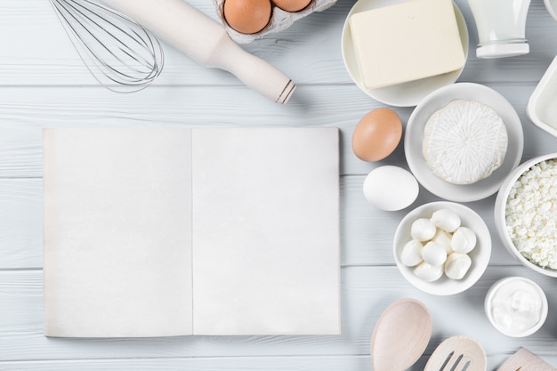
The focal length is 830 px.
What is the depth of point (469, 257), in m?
0.831
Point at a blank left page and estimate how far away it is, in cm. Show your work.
Location: (117, 233)
Opposite edges: (117, 130), (118, 336)
Apparent size = √((118 - 117)² + (336 - 130)²) = 206 px
Physical size ≈ 21.3 cm
Depth = focal length · physical size / apparent size = 830 · 21.3 / 206 = 85.8 cm
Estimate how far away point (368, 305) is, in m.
0.869
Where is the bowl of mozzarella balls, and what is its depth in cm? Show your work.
Location: (442, 247)
Opposite edges: (393, 249), (490, 245)
Apparent size = √((490 - 393)² + (249 - 245)²) = 97 px
Physical size ≈ 9.7 cm
Depth = focal length · physical size / apparent size = 830 · 9.7 / 97 = 83.0 cm
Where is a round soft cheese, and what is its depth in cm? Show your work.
Location: (464, 141)
Opposite edges: (428, 165), (500, 118)
Apparent size = √((500 - 428)² + (165 - 118)²) = 86 px
Physical size ≈ 8.5 cm
Depth = focal length · physical size / apparent size = 830 · 8.5 / 86 = 82.0 cm
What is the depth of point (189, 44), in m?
0.819
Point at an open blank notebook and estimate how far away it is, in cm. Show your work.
Location: (190, 231)
Opposite edges: (46, 234), (337, 229)
Apparent size = √((337 - 46)² + (234 - 229)²) = 291 px
Physical size ≈ 30.0 cm
Depth = focal length · physical size / apparent size = 830 · 30.0 / 291 = 85.6 cm
